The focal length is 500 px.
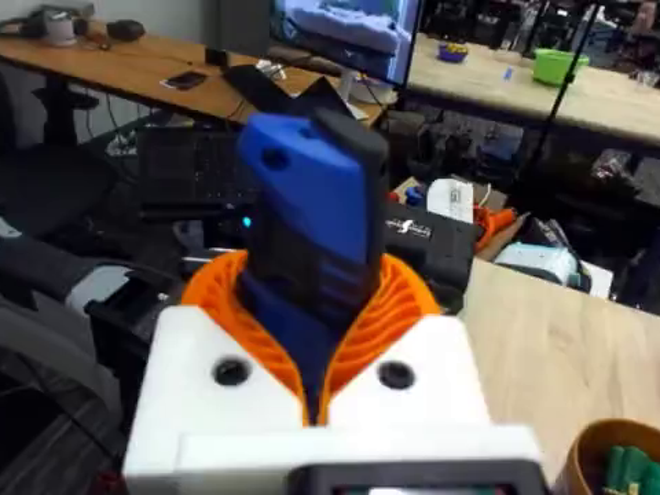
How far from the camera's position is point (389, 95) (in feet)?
5.85

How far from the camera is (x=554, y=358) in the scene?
0.73 meters

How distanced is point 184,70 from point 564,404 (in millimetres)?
1524

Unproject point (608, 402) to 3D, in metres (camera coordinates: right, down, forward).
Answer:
(0.359, 0.201, 0.679)

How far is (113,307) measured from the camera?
0.39m

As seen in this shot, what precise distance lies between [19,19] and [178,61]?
2.225ft

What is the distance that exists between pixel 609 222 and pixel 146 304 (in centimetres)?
219.6

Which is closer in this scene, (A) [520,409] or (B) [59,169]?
(A) [520,409]

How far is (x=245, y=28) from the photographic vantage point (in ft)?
9.62

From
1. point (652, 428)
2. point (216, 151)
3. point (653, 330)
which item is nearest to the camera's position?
point (652, 428)

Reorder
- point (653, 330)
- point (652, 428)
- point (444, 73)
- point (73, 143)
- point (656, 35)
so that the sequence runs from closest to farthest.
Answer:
point (652, 428)
point (653, 330)
point (73, 143)
point (444, 73)
point (656, 35)

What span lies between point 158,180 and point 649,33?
6.90 m

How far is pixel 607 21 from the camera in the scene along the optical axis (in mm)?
6216

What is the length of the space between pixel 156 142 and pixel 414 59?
1.65 metres

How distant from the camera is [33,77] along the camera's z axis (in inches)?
83.26

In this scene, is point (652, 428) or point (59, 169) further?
point (59, 169)

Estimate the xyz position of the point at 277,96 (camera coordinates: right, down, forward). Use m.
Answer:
(-0.165, -0.468, 1.548)

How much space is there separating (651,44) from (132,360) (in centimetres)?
725.0

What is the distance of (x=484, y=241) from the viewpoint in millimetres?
1073

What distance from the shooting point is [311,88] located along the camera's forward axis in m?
1.16

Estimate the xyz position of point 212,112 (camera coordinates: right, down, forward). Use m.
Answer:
(-0.344, -0.397, 1.448)

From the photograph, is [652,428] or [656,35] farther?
[656,35]

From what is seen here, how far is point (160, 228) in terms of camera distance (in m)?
2.15
